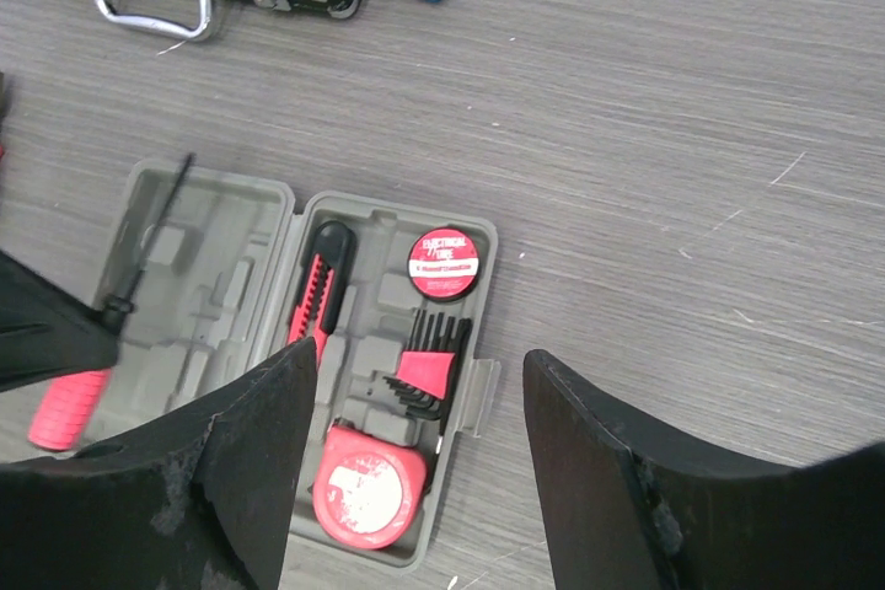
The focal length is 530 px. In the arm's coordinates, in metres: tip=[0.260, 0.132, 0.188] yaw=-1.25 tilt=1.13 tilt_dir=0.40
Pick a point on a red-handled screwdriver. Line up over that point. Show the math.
Red-handled screwdriver: pixel (68, 402)
Going straight down, the gripper lands at: (467, 392)
Gap right in the image ≈ -0.188 m
Gap up in the image ≈ -0.009 m
Image right, in the arm's axes = (cos(yaw), sin(yaw)) = (cos(-1.25), sin(-1.25)) = (0.315, -0.949)
Image up, in the arm's axes = (-sin(yaw), cos(yaw)) = (0.949, 0.315)
Move = gap right * image right + gap up * image up = -0.188 * (0.315, -0.949) + (-0.009) * (0.949, 0.315) = (-0.068, 0.176) m
Target = tip + move = (0.260, 0.132) + (-0.068, 0.176) = (0.192, 0.308) m
Length of the move = sqrt((-0.068)^2 + 0.176^2) = 0.189 m
Lined up before moving (within 0.02 m)? 0.189 >= 0.02, so no
